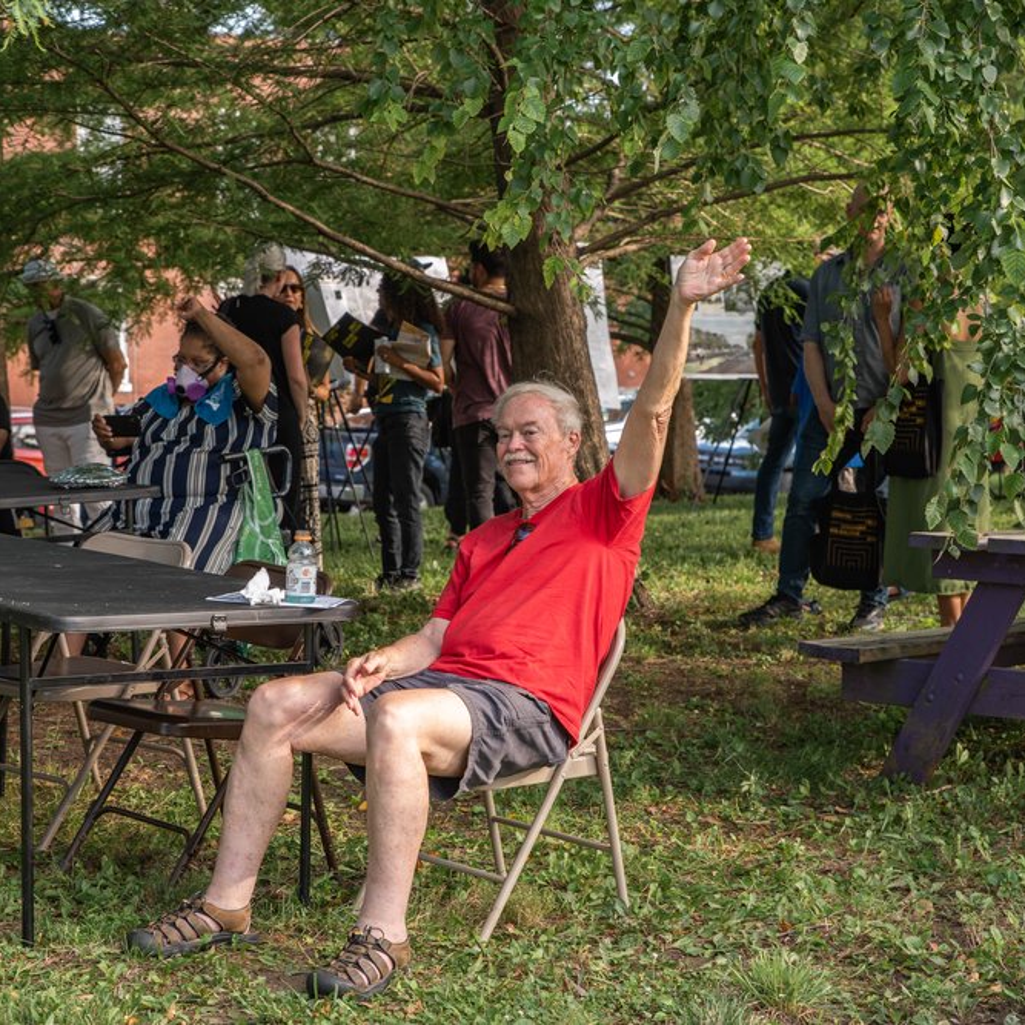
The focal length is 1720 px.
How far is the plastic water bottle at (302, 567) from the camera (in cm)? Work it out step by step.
Endpoints: (304, 530), (300, 603)
Physical size: about 17.2 cm
Size in pixels = sqrt((304 - 300)^2 + (603 - 530)^2) = 73 px
Depth = focal length * physical size / size in pixels = 1720 * 17.2 / 73 = 405.3 cm
